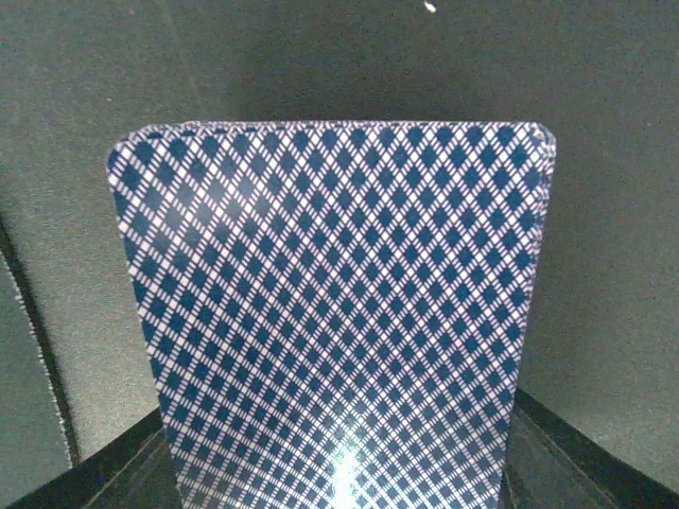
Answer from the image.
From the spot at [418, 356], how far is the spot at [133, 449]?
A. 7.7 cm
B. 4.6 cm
B. 4.6 cm
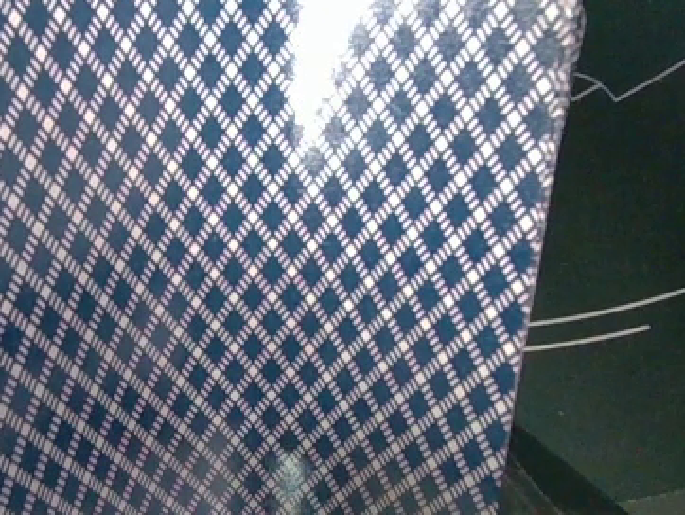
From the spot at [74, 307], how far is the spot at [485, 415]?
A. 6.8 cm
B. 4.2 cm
B. 4.2 cm
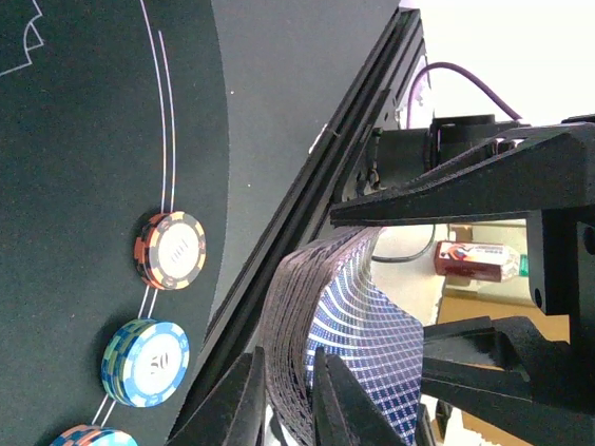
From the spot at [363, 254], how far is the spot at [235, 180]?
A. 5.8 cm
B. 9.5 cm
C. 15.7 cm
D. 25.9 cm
C. 15.7 cm
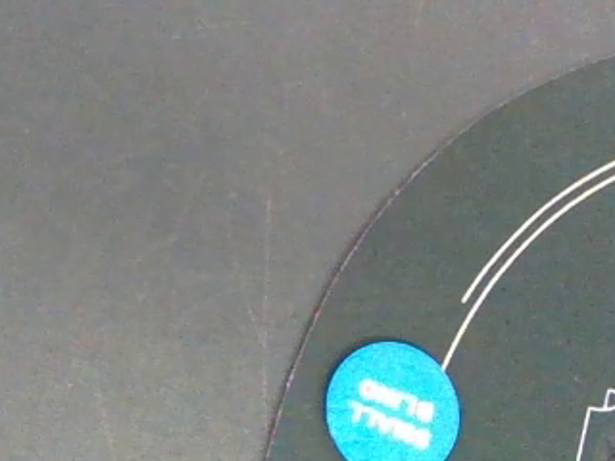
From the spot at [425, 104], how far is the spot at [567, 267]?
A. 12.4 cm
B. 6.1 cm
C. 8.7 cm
C. 8.7 cm
